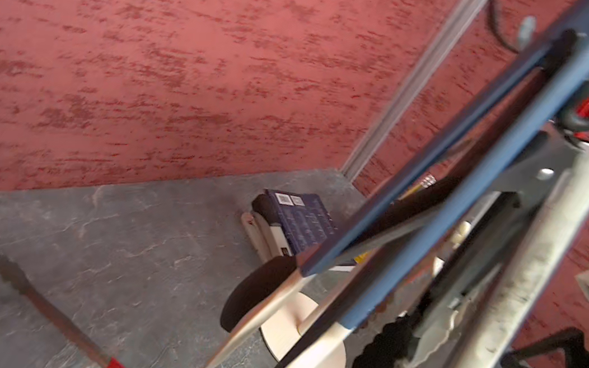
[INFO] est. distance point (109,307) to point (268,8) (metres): 0.442
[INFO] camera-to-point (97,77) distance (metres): 0.448
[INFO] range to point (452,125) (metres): 0.190
